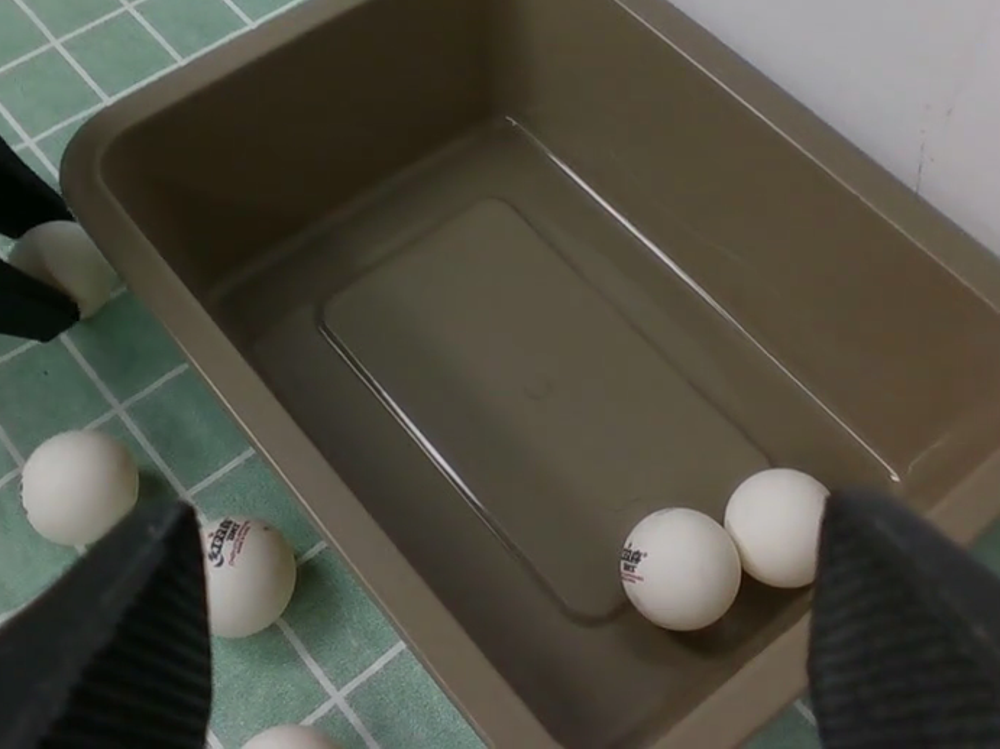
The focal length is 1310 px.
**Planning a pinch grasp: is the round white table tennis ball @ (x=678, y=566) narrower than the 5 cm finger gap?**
yes

